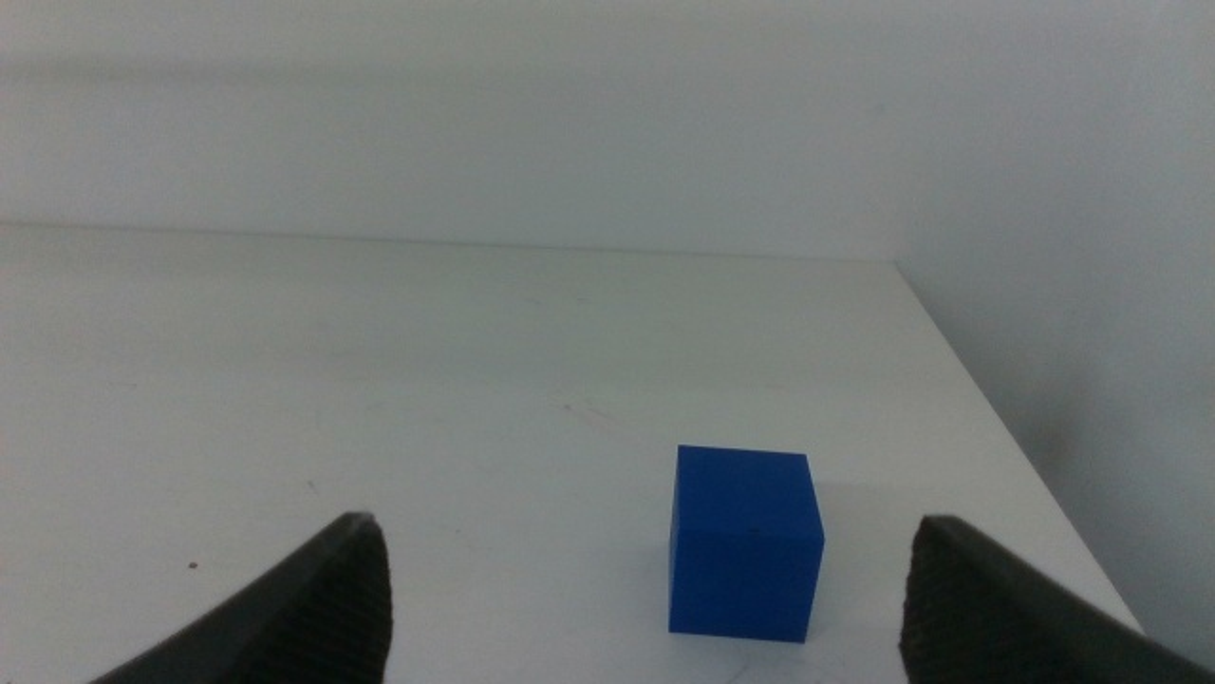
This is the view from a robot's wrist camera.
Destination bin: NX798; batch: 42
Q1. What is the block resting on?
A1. The block is resting on a flat, whitish surface.

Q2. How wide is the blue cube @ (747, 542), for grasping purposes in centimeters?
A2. 5.1 centimetres.

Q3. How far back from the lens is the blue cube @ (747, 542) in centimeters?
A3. 28.6 centimetres.

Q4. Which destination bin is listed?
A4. The destination bin is NX798.

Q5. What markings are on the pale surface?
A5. It has a few small dark specks and faint scuffs.

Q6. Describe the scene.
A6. A plain blue block sits on a pale, lightly marked surface with pale walls behind it and to the right. Two dark gripper fingers reach in from the bottom of the view, and the rest of the surface is mostly empty.

